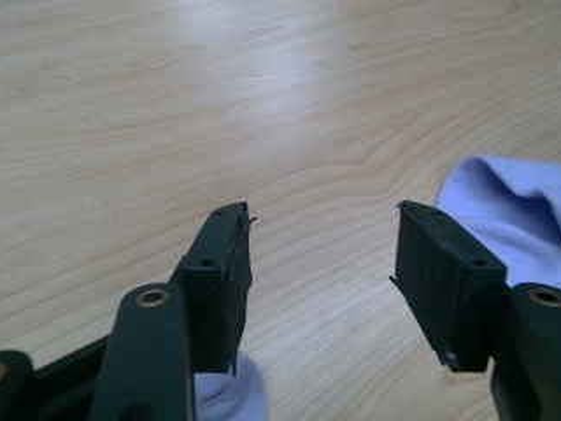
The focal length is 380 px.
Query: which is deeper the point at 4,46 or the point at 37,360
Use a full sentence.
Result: Out of the point at 4,46 and the point at 37,360, the one further from the camera is the point at 4,46.
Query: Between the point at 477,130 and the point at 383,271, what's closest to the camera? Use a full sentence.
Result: The point at 477,130 and the point at 383,271 differ in depth, and the closer of them is the point at 383,271.
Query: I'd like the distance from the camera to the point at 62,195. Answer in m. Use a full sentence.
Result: The depth of the point at 62,195 is 0.206 metres.
